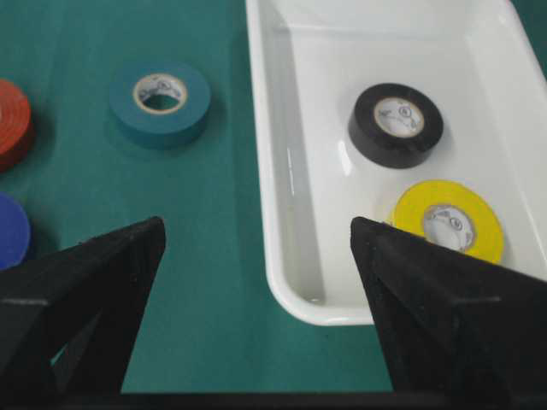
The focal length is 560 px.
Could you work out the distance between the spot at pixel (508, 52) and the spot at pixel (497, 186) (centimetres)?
11.3 centimetres.
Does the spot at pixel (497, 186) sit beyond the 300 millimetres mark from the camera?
Yes.
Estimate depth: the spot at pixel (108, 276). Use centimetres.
11.5 centimetres.
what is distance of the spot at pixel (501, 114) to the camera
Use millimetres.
434 millimetres.
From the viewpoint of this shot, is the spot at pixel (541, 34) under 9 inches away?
No.
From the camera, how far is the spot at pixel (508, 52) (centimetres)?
43.5 centimetres.
